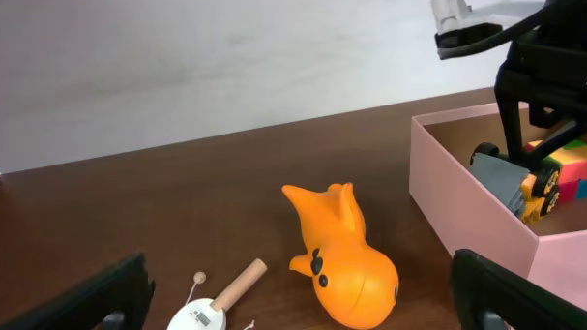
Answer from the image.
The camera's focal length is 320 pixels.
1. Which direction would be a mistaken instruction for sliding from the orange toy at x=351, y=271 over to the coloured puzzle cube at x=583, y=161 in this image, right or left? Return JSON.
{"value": "left"}
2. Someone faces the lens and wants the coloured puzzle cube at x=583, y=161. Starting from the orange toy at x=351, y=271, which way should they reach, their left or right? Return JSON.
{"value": "left"}
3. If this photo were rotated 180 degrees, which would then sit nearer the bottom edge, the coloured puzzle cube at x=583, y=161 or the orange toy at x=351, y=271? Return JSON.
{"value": "the coloured puzzle cube"}
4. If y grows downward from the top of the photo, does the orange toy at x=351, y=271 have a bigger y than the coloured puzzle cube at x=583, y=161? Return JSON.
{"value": "yes"}
